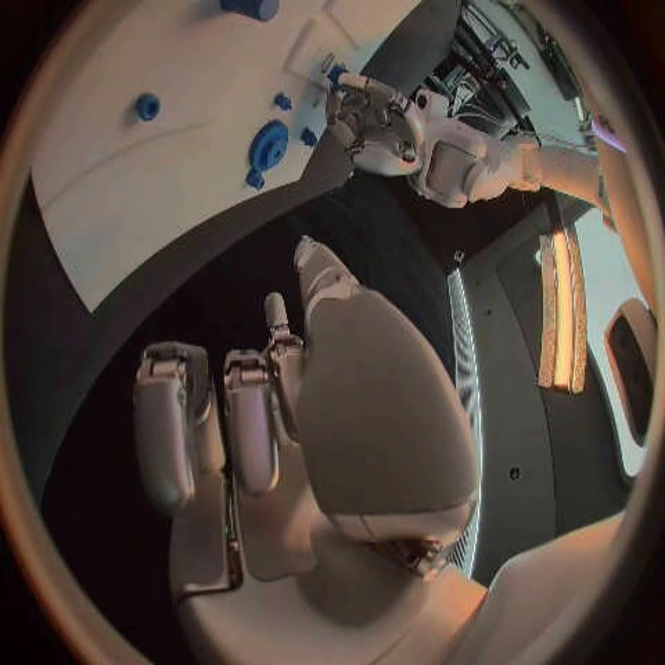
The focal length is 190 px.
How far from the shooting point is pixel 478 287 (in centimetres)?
179.3

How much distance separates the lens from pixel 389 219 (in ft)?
5.978

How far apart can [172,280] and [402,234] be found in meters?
2.133

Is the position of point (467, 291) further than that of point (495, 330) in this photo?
Yes

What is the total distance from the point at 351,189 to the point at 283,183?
1.585 metres

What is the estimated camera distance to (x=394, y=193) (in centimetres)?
218.3

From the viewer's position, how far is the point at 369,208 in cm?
164.5

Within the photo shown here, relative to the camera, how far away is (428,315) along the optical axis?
1.627 meters

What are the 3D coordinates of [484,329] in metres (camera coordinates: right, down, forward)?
(1.571, -0.028, 1.479)

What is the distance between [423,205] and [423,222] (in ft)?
0.614

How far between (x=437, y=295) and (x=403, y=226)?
768 mm

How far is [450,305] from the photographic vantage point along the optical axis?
2.030 meters

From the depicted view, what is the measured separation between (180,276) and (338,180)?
60.1 cm

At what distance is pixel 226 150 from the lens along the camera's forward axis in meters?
0.145

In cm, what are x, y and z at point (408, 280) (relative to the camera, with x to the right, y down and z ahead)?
(74.3, -38.5, 160.3)

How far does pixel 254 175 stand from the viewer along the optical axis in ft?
0.675

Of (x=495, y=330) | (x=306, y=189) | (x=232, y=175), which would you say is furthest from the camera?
(x=495, y=330)

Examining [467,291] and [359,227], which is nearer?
[359,227]

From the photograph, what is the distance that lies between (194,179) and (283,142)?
0.390ft

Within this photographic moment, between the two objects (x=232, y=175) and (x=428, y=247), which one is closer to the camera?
(x=232, y=175)

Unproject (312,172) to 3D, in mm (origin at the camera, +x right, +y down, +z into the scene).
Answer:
(-36, -311, 388)

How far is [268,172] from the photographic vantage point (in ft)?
0.790

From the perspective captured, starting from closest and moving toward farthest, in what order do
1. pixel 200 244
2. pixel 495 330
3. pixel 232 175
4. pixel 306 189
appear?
pixel 232 175 → pixel 200 244 → pixel 306 189 → pixel 495 330
